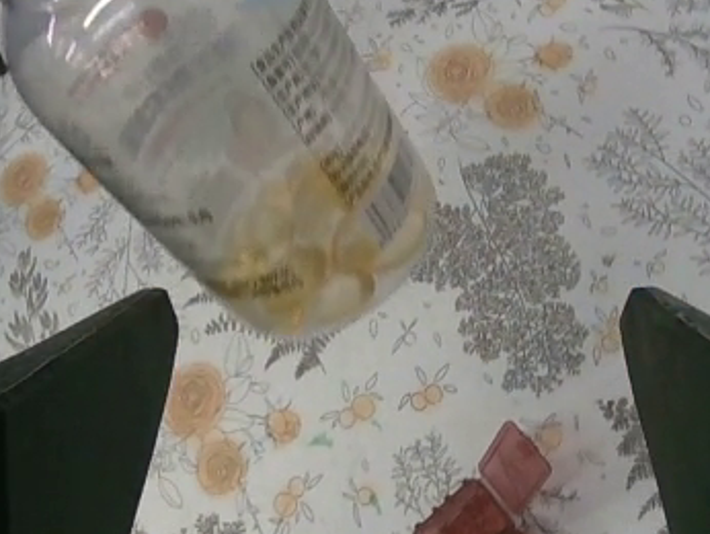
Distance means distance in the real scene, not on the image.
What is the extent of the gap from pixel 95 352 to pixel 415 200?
6.4 cm

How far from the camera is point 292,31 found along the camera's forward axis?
12.1 centimetres

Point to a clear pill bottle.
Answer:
[212, 97]

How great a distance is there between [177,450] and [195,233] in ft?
1.086

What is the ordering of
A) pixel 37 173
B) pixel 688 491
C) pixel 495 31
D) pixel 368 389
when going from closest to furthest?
pixel 688 491 → pixel 368 389 → pixel 495 31 → pixel 37 173

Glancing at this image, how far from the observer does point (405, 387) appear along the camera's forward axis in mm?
410

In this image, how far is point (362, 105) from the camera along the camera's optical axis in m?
0.137

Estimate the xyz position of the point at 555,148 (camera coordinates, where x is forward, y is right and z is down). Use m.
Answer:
(0.426, 0.108, -0.064)

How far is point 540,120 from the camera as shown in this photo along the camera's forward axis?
0.435 meters

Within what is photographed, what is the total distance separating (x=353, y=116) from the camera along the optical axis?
0.134m

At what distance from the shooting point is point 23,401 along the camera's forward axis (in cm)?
9.7

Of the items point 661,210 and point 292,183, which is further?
point 661,210

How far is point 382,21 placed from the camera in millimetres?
496

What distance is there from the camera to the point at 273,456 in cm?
42.3

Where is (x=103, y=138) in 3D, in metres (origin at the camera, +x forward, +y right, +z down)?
(0.124, -0.038, -0.020)

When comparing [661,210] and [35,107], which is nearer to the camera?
[35,107]

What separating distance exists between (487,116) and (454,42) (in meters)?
0.057

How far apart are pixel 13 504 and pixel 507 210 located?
13.96 inches
